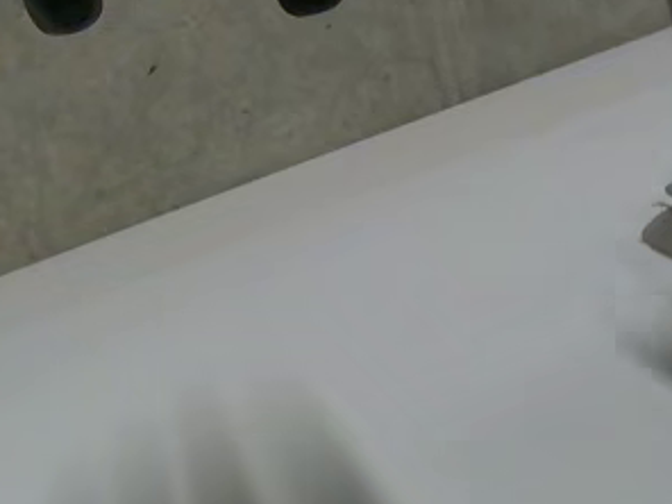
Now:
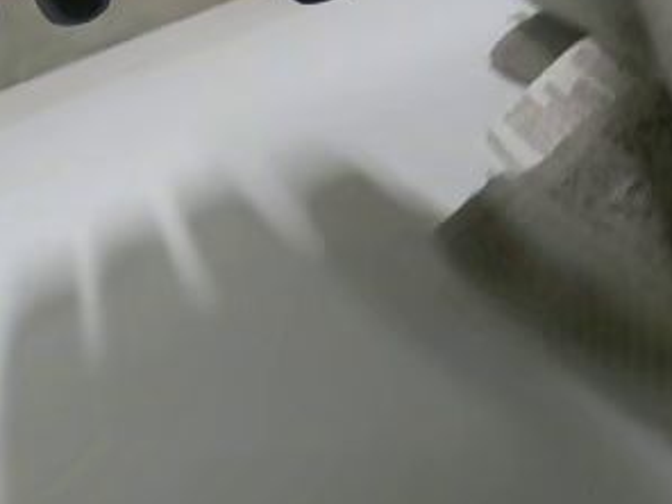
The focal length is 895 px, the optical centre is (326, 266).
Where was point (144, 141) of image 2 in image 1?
[333, 284]
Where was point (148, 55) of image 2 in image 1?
[291, 197]
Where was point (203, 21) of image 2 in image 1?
[329, 166]
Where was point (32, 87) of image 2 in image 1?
[184, 218]
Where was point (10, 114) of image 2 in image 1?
[177, 244]
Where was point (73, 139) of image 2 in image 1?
[261, 276]
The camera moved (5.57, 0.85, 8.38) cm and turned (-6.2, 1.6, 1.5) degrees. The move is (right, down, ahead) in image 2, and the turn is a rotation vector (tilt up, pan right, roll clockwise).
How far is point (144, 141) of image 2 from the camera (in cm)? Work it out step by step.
Match in image 1: (333, 284)
Lens distortion: small
Corrected for the turn = (333, 284) rotated by (6.2, -1.6, -1.5) degrees = (307, 187)
Disparity in x = 307 - 144 = 163 px
Pixels from centre = 307 - 326 = -19 px
Depth = (focal length × move right - pixels from centre × move ahead) / disparity = (895 × 5.57 - (-19) × 8.38) / 163 = (4985.15 - (-159.22)) / 163 = 5144.37 / 163 = 31.6 cm
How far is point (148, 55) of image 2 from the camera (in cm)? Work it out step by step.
Match in image 1: (291, 197)
Lens distortion: small
Corrected for the turn = (291, 197) rotated by (6.2, -1.6, -1.5) degrees = (262, 99)
Disparity in x = 262 - 148 = 114 px
Pixels from centre = 262 - 326 = -64 px
Depth = (focal length × move right - pixels from centre × move ahead) / disparity = (895 × 5.57 - (-64) × 8.38) / 114 = (4985.15 - (-536.32)) / 114 = 5521.47 / 114 = 48.4 cm
